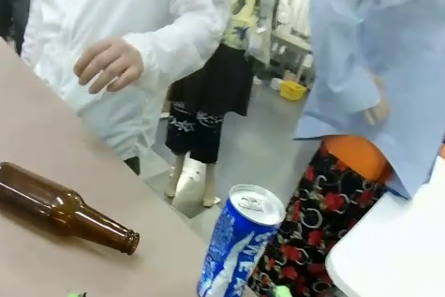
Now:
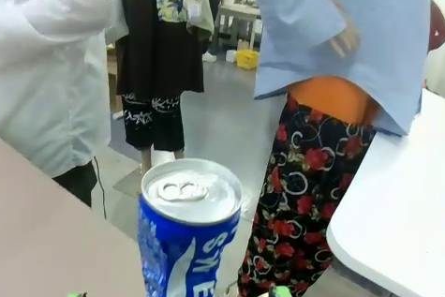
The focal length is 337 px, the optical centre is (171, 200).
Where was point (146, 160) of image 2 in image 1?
[179, 165]
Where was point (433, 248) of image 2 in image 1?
[404, 289]
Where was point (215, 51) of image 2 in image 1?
[262, 74]
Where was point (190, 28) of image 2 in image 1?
[248, 57]
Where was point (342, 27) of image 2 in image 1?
[376, 102]
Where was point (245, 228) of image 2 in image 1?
hidden
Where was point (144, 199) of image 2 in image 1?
[231, 202]
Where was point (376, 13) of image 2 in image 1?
[408, 94]
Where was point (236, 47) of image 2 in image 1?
[282, 76]
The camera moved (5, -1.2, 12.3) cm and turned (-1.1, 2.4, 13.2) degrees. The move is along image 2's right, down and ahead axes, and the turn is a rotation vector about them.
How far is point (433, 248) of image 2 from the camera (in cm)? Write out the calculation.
Match in image 1: (404, 289)
Lens distortion: too large to triangulate
Estimated depth ≈ 31.3 cm
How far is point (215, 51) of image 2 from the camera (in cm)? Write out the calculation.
Match in image 1: (262, 74)
Lens distortion: too large to triangulate
Estimated depth ≈ 447.9 cm
